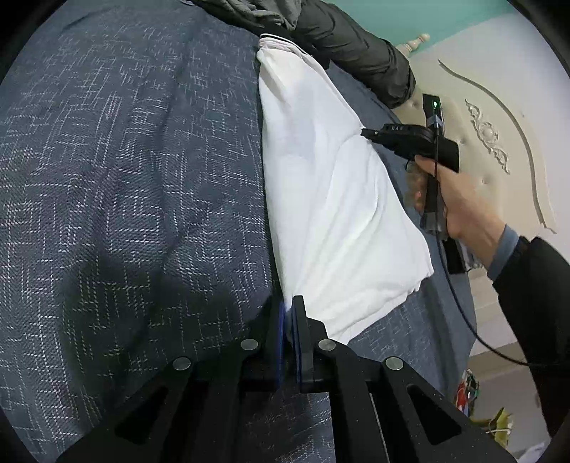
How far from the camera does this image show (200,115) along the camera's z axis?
115 millimetres

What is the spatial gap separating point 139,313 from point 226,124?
0.126 m

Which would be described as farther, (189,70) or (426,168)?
(426,168)

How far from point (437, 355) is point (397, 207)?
0.235 meters

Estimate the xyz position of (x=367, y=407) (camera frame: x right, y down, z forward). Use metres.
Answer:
(0.023, 0.046, 0.043)

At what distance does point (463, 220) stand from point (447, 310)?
232mm

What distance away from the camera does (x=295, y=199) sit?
0.443 ft

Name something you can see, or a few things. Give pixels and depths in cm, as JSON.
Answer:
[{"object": "blue-grey bedspread", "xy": [124, 177], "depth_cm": 7.4}, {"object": "white shirt", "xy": [331, 192], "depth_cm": 16.3}]

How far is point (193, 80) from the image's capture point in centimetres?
11.9

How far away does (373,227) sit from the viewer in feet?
0.612

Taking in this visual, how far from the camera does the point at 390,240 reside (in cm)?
20.0

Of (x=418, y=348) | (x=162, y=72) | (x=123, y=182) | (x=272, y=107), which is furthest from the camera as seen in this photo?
(x=418, y=348)

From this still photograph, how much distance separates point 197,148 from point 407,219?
247 millimetres

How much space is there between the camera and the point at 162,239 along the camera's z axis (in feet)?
0.273

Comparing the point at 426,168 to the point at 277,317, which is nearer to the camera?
the point at 277,317

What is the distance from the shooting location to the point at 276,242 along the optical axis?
0.408ft

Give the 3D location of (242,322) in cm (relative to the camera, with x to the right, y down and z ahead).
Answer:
(-2.1, 4.0, 10.1)

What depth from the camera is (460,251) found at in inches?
16.39
